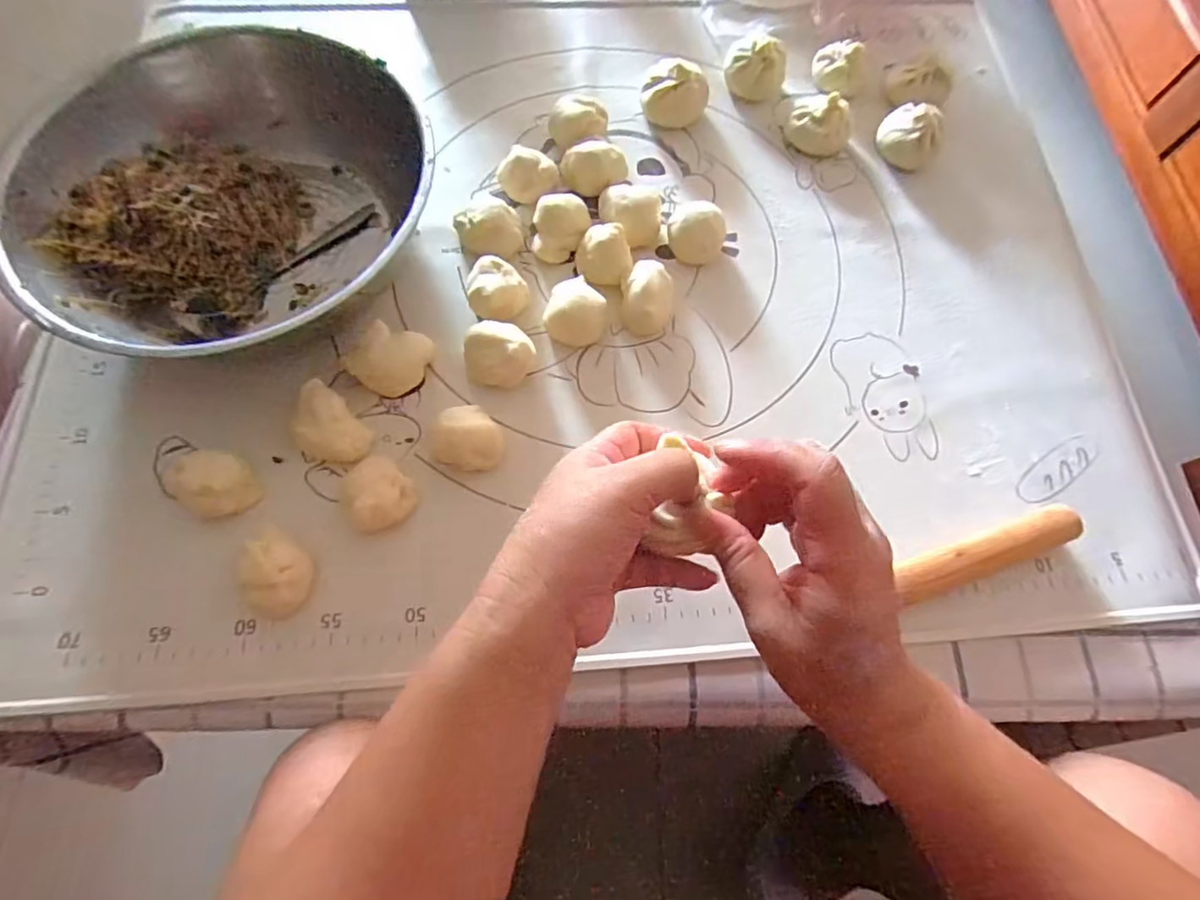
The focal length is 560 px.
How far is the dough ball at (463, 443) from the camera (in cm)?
36.6
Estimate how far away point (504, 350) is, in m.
0.368
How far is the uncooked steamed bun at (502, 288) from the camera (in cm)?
40.7
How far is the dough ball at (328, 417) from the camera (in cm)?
36.5
